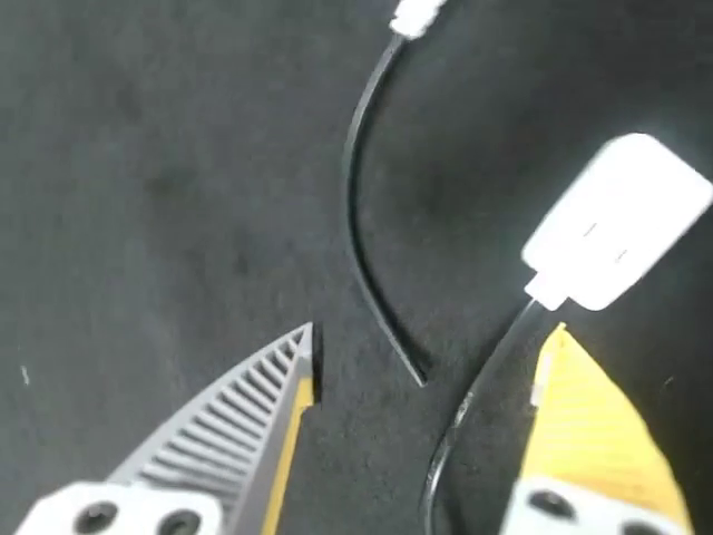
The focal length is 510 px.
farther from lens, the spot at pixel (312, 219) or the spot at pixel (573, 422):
the spot at pixel (312, 219)
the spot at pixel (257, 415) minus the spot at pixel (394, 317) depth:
-8.6 centimeters
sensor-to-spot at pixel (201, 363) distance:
19.3 centimeters
